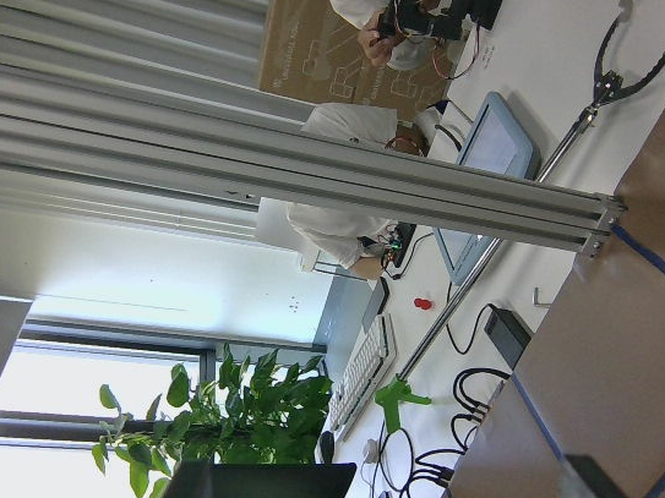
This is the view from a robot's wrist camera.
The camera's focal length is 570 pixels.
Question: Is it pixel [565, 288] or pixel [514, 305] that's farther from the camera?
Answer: pixel [514, 305]

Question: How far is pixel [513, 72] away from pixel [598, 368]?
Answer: about 22.3 inches

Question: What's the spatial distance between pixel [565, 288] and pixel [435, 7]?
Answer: about 30.8 inches

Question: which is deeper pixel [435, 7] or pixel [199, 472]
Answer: pixel [435, 7]

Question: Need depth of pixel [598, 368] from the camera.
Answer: about 24.2 inches

